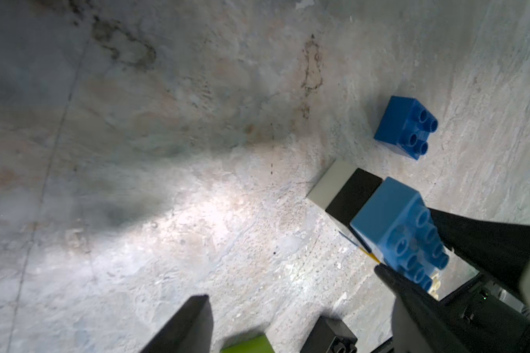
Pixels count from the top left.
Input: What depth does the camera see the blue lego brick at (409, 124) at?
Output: About 17.4 cm from the camera.
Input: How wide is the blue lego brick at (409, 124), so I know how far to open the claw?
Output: 3.5 cm or so.
